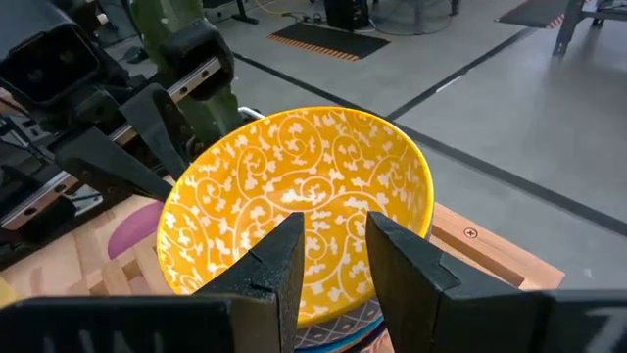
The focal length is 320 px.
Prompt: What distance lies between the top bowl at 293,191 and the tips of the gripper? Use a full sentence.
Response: The gap from the gripper tips to the top bowl at 293,191 is around 0.087 m.

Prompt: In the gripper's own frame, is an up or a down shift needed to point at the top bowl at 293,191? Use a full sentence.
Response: In the gripper's frame, the vertical direction toward the top bowl at 293,191 is down.

